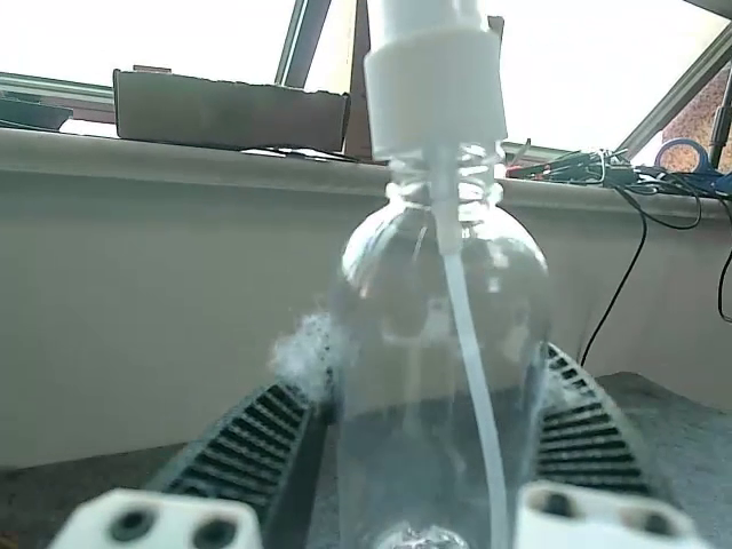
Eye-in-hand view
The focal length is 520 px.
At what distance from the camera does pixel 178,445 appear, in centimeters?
Approx. 47.3 centimeters

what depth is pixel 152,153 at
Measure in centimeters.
Approx. 39.9 centimeters

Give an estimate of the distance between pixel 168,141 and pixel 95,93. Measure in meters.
Approx. 0.477 meters

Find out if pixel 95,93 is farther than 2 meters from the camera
No

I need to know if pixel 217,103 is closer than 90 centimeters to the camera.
Yes

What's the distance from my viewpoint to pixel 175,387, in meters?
Approx. 0.467 meters

